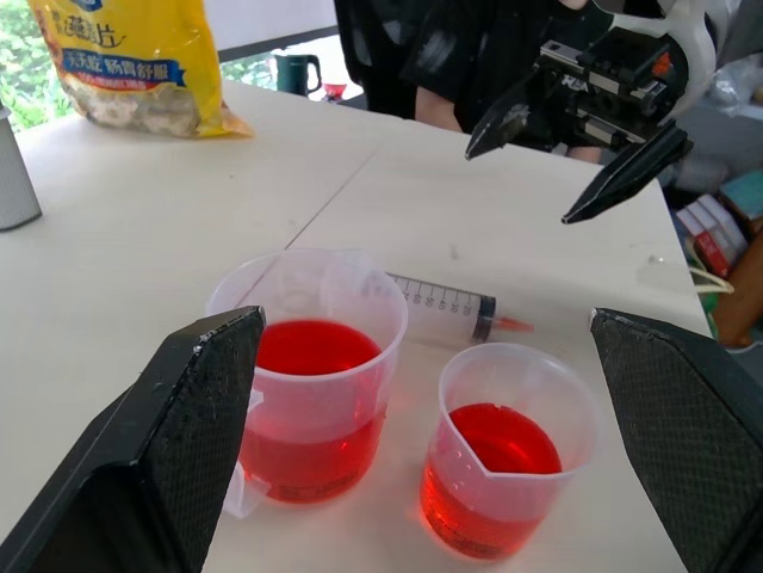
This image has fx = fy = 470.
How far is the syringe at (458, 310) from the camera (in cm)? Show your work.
Real size ≈ 4.1 cm
Edges: (452, 344), (463, 290)
Size in pixels = √((463 - 452)² + (344 - 290)²) = 55 px
Depth = focal length · real size / size in pixels = 470 · 4.1 / 55 = 35.0 cm
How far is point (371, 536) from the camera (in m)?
0.24
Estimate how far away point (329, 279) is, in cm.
26.1
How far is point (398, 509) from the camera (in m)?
0.25
